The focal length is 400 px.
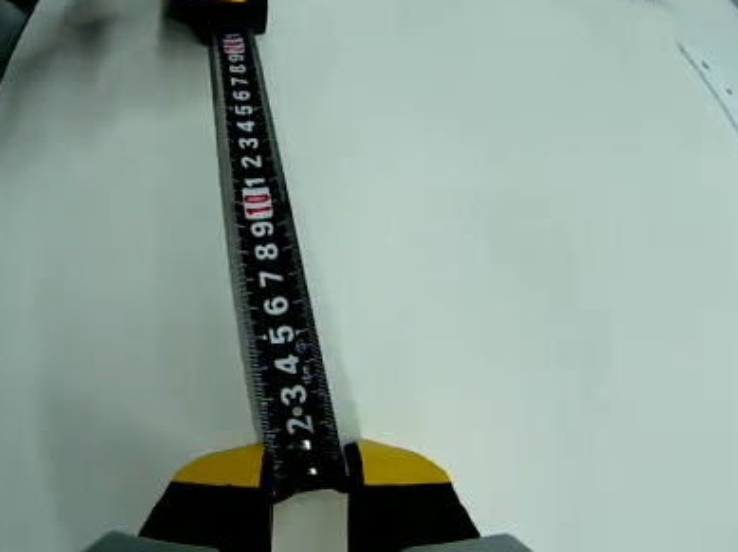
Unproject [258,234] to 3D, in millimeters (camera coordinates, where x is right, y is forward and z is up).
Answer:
(-36, 127, 13)

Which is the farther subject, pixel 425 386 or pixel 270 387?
pixel 425 386

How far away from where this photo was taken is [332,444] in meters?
0.108

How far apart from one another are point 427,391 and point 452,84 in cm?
14.5

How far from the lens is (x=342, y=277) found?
14.9 centimetres

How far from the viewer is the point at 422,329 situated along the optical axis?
14.6 centimetres

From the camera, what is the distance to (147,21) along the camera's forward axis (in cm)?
19.2

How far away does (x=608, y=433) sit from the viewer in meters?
0.139

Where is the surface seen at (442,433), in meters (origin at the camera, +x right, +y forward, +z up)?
(0.028, 0.135, -0.056)

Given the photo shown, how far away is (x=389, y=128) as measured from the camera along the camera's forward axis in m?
0.172

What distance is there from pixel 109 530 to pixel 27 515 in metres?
0.045

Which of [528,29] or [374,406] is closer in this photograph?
[374,406]

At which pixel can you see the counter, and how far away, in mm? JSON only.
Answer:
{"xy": [498, 143], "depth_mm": 174}

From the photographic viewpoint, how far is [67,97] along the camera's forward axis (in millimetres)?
168

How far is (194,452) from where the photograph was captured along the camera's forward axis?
124 mm

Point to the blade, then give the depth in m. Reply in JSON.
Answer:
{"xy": [266, 238], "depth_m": 0.127}

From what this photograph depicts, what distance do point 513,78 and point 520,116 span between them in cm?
2.7

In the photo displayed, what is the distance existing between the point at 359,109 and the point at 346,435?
0.139m

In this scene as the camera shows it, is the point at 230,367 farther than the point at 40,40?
No
